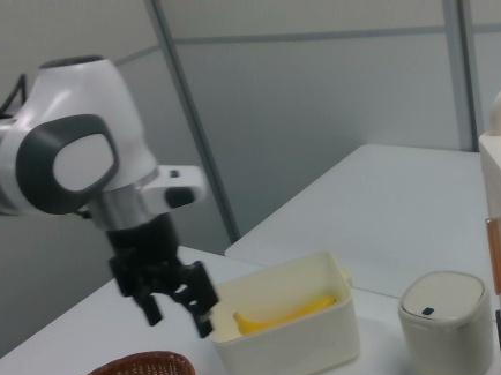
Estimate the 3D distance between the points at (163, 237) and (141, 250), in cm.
2.9
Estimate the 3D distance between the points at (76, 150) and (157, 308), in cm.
29.9
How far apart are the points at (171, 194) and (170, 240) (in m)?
0.06
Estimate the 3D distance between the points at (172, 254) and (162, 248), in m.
0.02
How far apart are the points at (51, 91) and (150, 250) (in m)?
0.20
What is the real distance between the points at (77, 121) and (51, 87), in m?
0.04
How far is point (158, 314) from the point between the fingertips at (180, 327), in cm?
4.4
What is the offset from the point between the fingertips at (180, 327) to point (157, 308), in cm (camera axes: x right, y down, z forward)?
-3.5, -2.3, 2.0
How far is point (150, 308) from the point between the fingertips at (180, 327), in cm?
4.9
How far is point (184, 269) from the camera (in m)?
0.82
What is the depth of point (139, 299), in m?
0.90
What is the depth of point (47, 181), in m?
0.66
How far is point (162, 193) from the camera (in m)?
0.78
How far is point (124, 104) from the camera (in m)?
0.74
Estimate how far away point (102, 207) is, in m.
0.77
